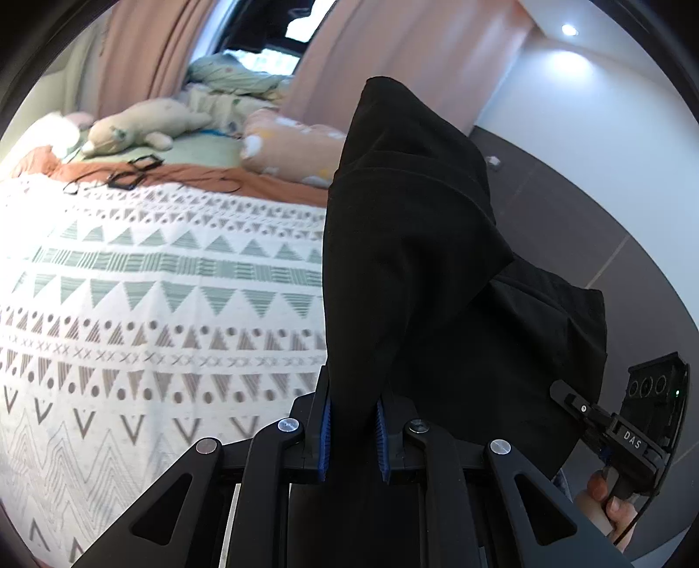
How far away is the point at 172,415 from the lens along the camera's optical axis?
0.904 ft

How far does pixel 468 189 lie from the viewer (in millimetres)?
129

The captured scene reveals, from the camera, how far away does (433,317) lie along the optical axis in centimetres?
13.6

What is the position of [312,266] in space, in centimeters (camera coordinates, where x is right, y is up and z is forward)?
(-9.2, 9.0, 64.1)

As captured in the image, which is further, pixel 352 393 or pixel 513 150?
pixel 513 150

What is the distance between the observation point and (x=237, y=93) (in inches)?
44.28

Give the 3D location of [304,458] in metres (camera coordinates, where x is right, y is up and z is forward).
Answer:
(-0.013, -0.045, 0.068)

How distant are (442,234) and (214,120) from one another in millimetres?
1573

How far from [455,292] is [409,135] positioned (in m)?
0.087

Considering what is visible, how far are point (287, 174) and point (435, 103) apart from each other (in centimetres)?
121.3

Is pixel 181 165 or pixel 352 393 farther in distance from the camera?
pixel 181 165

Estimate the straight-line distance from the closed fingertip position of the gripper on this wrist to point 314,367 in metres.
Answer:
0.323

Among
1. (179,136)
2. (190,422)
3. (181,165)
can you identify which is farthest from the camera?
(179,136)

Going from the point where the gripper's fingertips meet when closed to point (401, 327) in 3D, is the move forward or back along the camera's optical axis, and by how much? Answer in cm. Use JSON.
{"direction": "back", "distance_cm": 1.9}

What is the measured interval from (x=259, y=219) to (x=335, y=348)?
669mm

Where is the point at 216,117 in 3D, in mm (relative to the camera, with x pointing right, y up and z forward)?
(-734, 1023, 1080)

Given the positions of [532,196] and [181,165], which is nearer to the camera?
[181,165]

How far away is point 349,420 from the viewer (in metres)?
0.098

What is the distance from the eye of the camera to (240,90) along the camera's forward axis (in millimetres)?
1120

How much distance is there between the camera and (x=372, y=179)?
0.111 m

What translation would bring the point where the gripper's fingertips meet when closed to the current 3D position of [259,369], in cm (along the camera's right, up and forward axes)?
(-13.9, -6.7, 26.0)

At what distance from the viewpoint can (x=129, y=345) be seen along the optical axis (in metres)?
0.303

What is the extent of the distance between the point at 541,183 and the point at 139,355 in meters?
1.899

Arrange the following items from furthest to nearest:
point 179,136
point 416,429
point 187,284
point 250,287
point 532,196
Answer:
point 532,196
point 179,136
point 250,287
point 187,284
point 416,429

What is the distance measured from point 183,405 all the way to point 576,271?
1.638 m

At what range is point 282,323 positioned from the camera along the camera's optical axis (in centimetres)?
47.9

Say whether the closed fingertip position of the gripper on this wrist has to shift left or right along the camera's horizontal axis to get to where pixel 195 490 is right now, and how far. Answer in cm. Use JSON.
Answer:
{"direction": "left", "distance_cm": 3.9}
